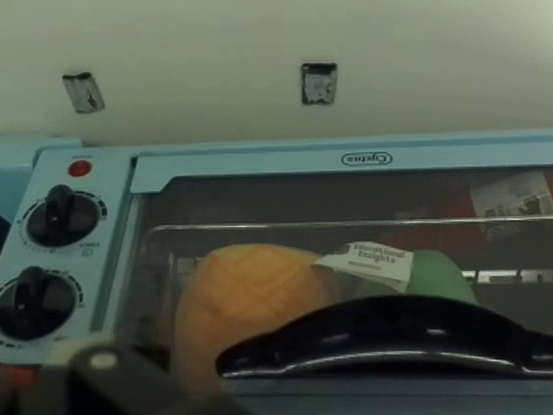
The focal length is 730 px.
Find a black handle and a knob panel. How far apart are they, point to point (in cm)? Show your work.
Black handle: at (388, 335), depth ≈ 26.1 cm
Knob panel: at (46, 262), depth ≈ 35.0 cm
Offset in the image plane ≈ 14.5 cm
Depth offset = 35.0 - 26.1 = 8.9 cm
Straight-line distance = sqrt(offset in the image plane^2 + depth offset^2) = sqrt(14.5^2 + 8.9^2) = 17.0 cm
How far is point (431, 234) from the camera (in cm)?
34.5
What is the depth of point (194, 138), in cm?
44.1
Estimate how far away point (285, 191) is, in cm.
37.2
